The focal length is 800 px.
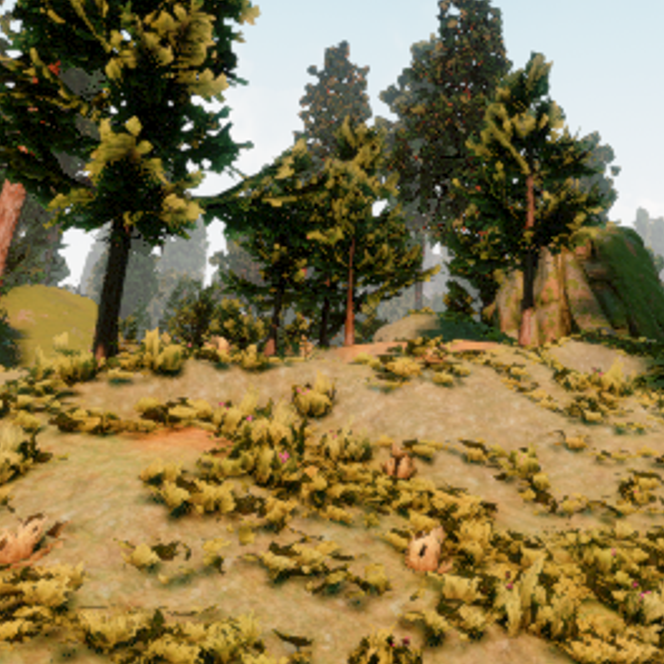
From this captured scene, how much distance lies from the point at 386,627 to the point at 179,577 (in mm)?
1514

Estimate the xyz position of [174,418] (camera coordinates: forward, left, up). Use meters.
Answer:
(8.95, 1.55, -0.77)

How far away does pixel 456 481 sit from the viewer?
9.60 m

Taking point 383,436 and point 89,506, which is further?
point 383,436

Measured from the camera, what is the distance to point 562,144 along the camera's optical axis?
52.7ft

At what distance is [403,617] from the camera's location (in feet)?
21.2

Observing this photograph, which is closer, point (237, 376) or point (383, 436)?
point (383, 436)

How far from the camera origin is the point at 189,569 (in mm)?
6410

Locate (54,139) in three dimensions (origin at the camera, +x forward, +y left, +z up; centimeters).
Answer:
(1436, 479, 346)

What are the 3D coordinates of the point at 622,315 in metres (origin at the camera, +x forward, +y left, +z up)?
(23.45, -8.64, 0.55)

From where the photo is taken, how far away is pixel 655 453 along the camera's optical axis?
423 inches

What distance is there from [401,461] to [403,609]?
106 inches

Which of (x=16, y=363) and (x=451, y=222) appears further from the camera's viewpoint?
(x=451, y=222)

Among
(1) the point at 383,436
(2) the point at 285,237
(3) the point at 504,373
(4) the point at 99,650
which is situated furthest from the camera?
(2) the point at 285,237

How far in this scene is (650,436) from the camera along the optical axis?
11.2 meters

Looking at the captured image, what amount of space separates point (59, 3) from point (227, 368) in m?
7.67

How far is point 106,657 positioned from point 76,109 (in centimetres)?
1137

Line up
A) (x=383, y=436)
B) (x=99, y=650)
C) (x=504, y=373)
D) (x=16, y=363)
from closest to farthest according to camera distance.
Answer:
1. (x=99, y=650)
2. (x=383, y=436)
3. (x=504, y=373)
4. (x=16, y=363)

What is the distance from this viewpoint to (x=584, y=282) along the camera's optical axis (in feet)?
79.2

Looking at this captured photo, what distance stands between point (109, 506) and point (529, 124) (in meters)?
11.4

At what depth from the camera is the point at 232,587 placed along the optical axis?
6.47 m

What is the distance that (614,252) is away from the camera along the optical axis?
2430 centimetres

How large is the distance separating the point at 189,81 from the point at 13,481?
24.9ft
